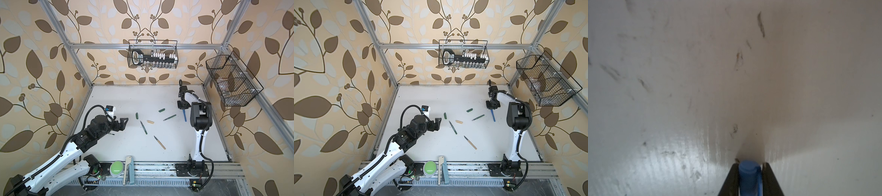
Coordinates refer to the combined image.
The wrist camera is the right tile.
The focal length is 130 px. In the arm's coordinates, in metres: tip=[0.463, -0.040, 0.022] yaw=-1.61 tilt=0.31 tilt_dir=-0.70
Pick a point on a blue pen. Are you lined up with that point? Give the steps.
Blue pen: at (749, 184)
Going straight down, the gripper lands at: (749, 170)
Error right in the image ≈ -0.002 m
Error up in the image ≈ -0.002 m
Image right, in the arm's axes = (cos(yaw), sin(yaw)) = (cos(-1.61), sin(-1.61)) = (-0.039, -0.999)
Image up, in the arm's axes = (-sin(yaw), cos(yaw)) = (0.999, -0.039)
Move = error right × image right + error up × image up = -0.002 × (-0.039, -0.999) + (-0.002) × (0.999, -0.039) = (-0.002, 0.002) m
Target = tip + move = (0.463, -0.040) + (-0.002, 0.002) = (0.461, -0.038) m
Length of the move = √((-0.002)² + 0.002²) = 0.003 m
Lined up (within 0.02 m)? 0.003 < 0.02, so yes
